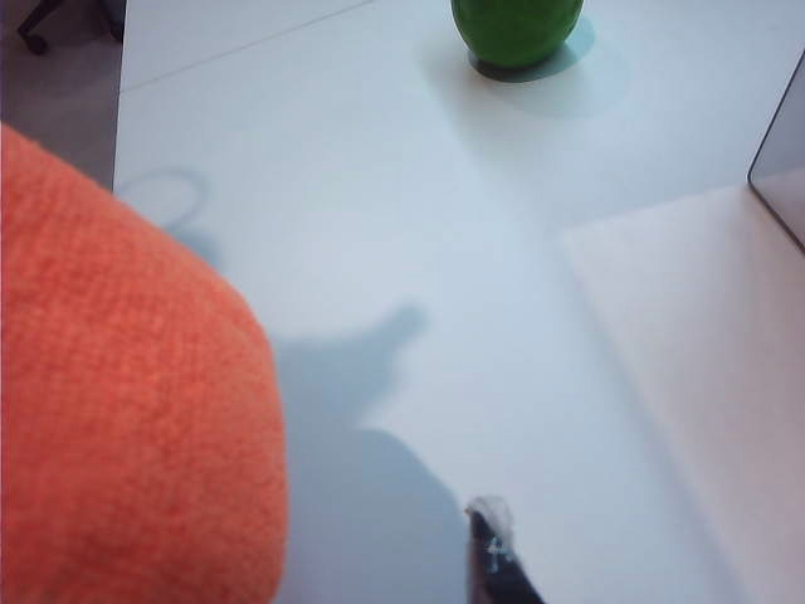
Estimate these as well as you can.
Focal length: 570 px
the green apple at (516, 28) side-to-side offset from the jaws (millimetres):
right 64
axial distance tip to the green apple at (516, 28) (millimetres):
305
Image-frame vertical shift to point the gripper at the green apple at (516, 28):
up
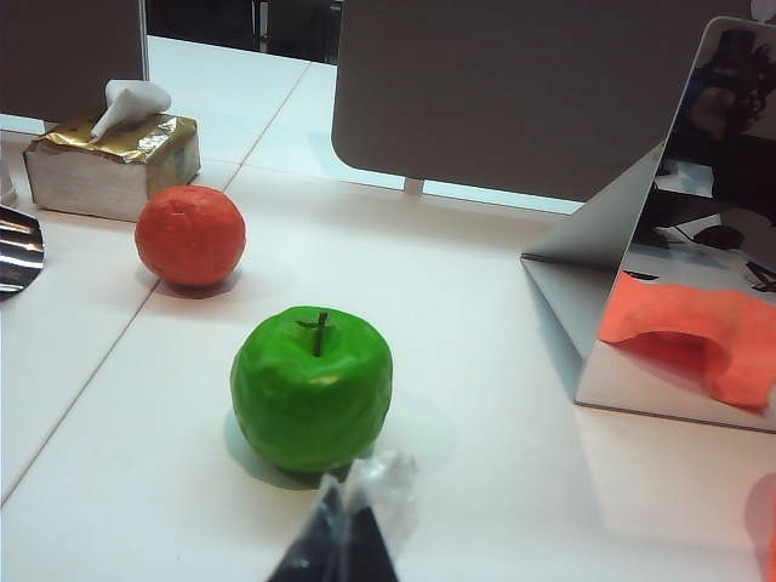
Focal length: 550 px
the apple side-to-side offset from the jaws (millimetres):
left 30
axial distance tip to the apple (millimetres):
128
